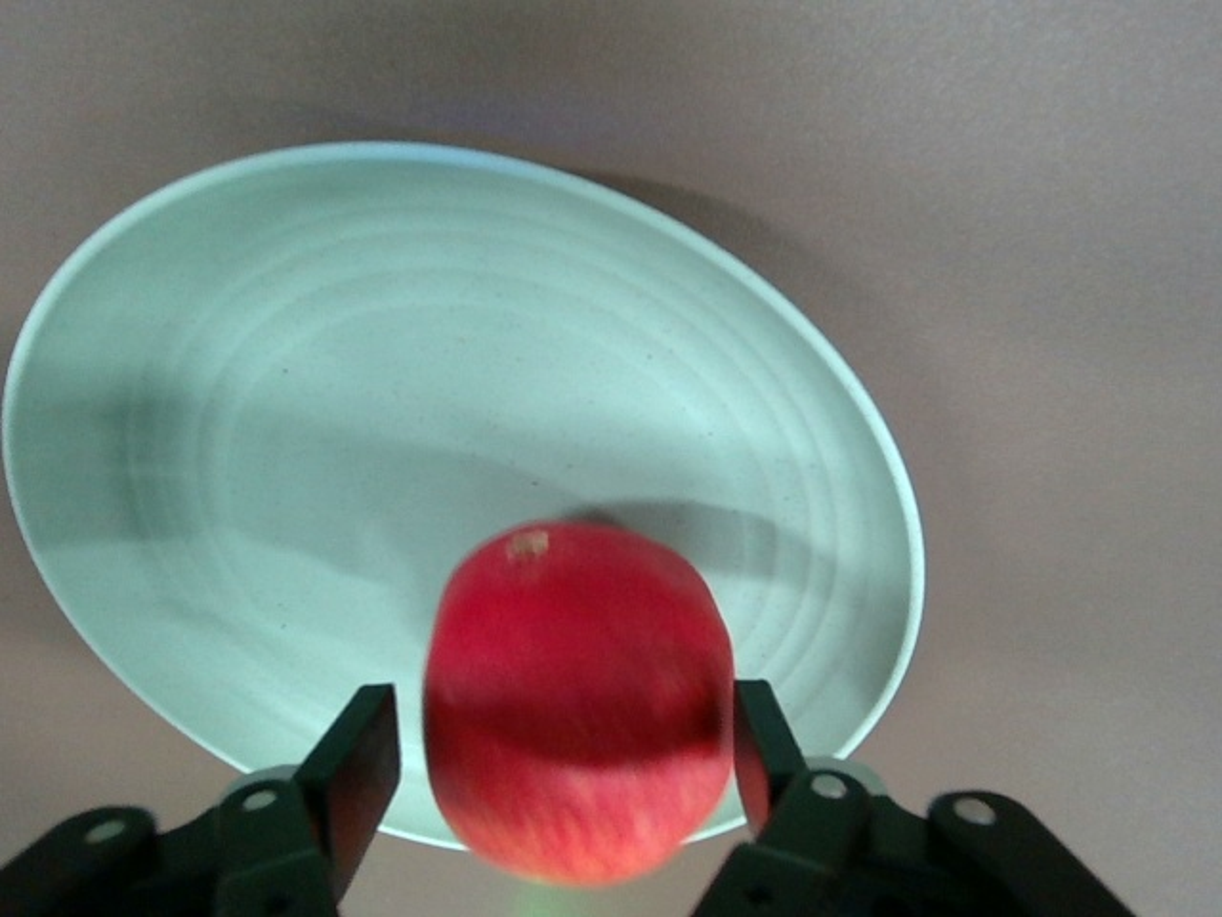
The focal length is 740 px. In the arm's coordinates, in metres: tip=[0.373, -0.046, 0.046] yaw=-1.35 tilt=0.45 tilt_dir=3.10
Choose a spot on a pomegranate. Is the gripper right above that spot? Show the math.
Pomegranate: pixel (577, 698)
Spot straight below the gripper: (567, 730)
Gap right in the picture: about 0.006 m
Gap up in the picture: about 0.032 m
Picture right, in the arm's axes = (cos(yaw), sin(yaw)) = (cos(-1.35), sin(-1.35)) = (0.219, -0.976)
Picture up, in the arm's axes = (-sin(yaw), cos(yaw)) = (0.976, 0.219)
Move = gap right * picture right + gap up * picture up = 0.006 * (0.219, -0.976) + 0.032 * (0.976, 0.219) = (0.033, 0.001) m
Target = tip + move = (0.373, -0.046) + (0.033, 0.001) = (0.406, -0.045) m
Length of the move = sqrt(0.033^2 + 0.001^2) = 0.033 m
Lined up (within 0.02 m)? 0.033 >= 0.02, so no
